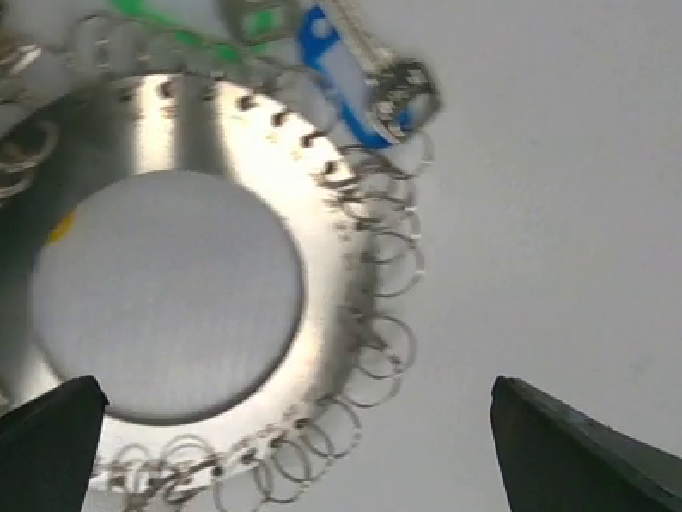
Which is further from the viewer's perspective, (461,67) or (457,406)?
(457,406)

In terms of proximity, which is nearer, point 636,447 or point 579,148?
point 636,447

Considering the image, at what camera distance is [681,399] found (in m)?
0.311

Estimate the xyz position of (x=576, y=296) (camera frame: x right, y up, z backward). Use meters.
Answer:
(0.092, -0.016, -0.270)

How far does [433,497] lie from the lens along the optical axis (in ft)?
0.901

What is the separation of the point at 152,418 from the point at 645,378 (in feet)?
0.694

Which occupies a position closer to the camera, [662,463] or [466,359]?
[662,463]

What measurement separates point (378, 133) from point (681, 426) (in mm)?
212

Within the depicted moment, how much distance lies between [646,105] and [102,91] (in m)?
0.191

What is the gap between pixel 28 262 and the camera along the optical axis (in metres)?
0.192

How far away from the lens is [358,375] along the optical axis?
0.800 ft

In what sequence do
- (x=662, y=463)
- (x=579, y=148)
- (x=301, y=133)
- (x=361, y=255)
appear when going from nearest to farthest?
(x=662, y=463), (x=301, y=133), (x=361, y=255), (x=579, y=148)

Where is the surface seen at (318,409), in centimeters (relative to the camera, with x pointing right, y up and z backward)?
(-0.8, -5.6, -24.2)

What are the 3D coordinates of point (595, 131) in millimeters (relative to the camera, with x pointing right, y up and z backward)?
(91, 44, -252)

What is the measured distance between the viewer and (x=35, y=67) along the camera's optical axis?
7.07 inches

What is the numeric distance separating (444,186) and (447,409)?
0.291 feet

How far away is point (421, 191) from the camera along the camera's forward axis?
23.3 centimetres

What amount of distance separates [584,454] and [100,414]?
0.101 m

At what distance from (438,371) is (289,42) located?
5.15 inches

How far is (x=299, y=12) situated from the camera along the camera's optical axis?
201 millimetres

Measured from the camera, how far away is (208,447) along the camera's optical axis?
23.0 centimetres

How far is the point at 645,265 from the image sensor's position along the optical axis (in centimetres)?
27.9

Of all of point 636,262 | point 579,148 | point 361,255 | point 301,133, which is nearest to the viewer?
point 301,133
